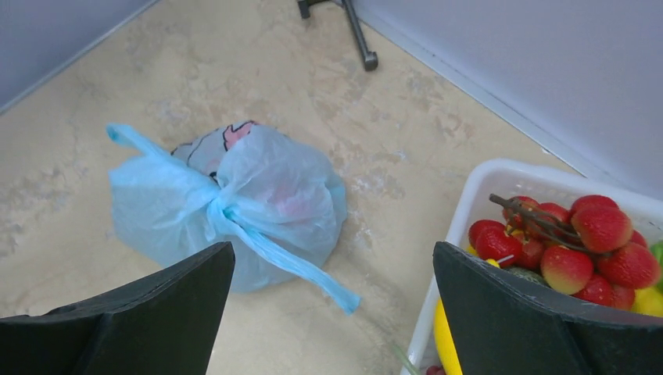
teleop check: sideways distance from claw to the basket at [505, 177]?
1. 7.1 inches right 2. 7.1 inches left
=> 1
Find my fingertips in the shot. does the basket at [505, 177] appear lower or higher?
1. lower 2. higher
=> 2
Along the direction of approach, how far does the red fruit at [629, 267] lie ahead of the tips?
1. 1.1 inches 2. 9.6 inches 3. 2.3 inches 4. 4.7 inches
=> 3
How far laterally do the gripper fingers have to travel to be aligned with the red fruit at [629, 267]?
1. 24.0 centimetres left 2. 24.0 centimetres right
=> 2
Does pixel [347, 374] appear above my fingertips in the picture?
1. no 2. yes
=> 1
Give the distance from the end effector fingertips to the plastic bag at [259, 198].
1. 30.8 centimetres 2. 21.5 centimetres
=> 2
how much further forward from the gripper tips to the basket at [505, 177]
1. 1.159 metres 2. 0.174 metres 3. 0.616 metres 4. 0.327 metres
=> 2
